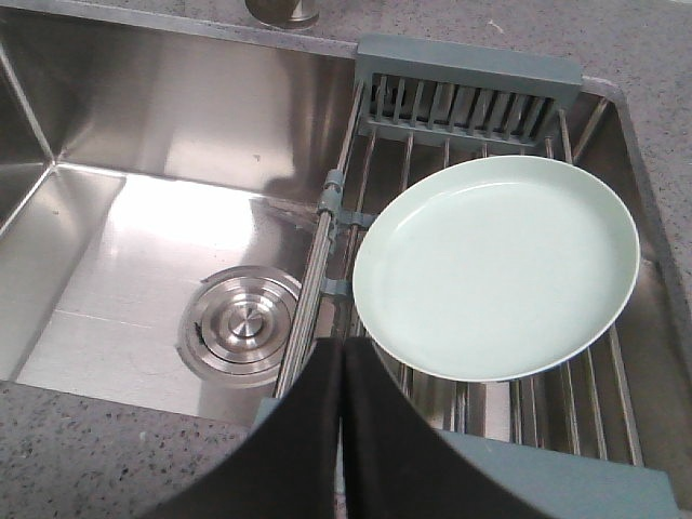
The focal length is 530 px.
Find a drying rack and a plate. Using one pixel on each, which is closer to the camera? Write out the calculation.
Drying rack: at (474, 110), depth ≈ 49.9 cm
Plate: at (498, 265), depth ≈ 37.5 cm
Depths: 37.5 < 49.9
Closer to the camera: plate
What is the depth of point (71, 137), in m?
0.615
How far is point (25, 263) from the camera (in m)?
0.562
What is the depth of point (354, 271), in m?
0.388
